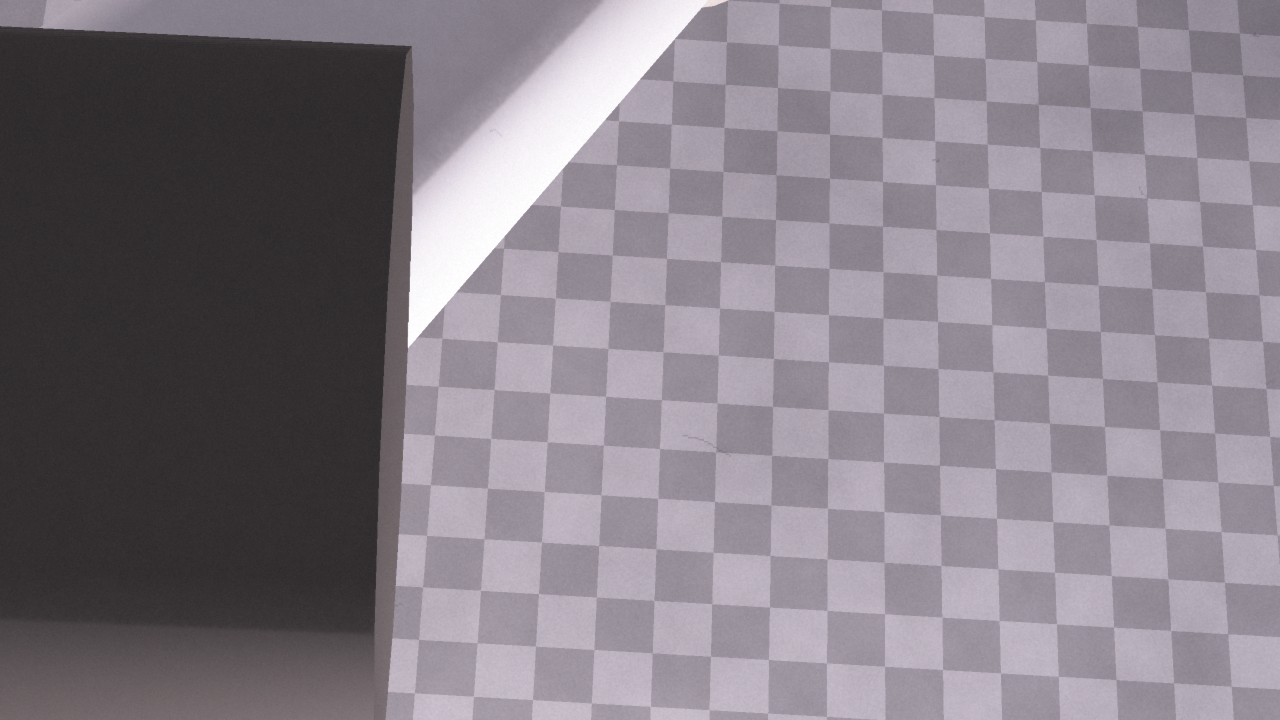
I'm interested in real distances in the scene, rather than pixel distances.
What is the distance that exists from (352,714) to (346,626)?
0.01 m

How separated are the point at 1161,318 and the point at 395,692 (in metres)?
0.26

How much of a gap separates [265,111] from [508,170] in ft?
0.27

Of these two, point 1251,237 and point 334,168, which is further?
point 1251,237

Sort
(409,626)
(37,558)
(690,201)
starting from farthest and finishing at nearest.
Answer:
(690,201)
(409,626)
(37,558)

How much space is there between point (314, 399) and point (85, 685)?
0.03 metres

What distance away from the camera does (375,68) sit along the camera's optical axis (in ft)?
0.83

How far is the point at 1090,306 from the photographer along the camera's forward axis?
0.95 m

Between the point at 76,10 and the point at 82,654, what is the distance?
0.246ft

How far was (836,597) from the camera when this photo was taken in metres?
0.89

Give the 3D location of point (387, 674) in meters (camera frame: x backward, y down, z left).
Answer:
(-0.276, 0.027, 0.022)

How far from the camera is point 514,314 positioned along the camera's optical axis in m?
0.94

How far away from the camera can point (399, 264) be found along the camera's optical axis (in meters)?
0.26

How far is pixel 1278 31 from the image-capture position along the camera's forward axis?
1004mm

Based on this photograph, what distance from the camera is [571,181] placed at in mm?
960

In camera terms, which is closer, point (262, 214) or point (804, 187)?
point (262, 214)

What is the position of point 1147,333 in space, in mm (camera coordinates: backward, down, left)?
(-945, -8, -150)

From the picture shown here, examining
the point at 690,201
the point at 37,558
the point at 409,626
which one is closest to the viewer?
the point at 37,558

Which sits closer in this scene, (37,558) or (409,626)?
(37,558)

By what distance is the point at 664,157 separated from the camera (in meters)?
0.97

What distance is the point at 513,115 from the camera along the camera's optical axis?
325mm

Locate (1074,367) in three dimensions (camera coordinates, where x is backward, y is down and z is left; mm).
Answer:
(-937, 2, -128)

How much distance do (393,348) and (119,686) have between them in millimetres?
34
